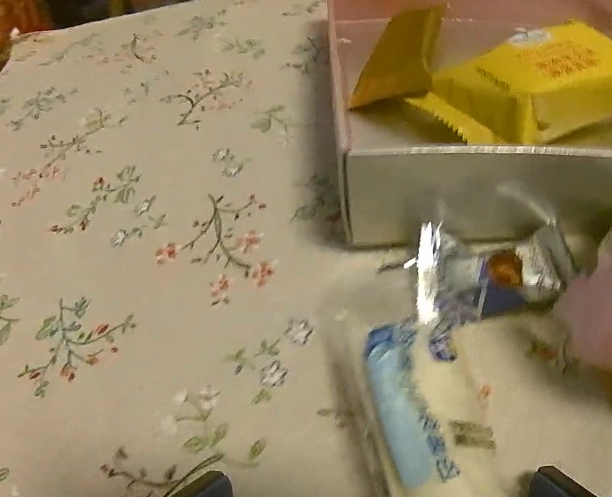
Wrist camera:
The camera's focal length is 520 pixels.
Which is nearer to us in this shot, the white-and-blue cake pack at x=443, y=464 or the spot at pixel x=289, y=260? The white-and-blue cake pack at x=443, y=464
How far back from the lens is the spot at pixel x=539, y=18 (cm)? 30.3 centimetres
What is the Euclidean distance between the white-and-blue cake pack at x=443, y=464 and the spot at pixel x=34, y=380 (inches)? 6.4 inches
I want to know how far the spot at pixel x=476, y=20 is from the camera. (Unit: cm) 31.0 centimetres
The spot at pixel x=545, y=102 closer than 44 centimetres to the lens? Yes
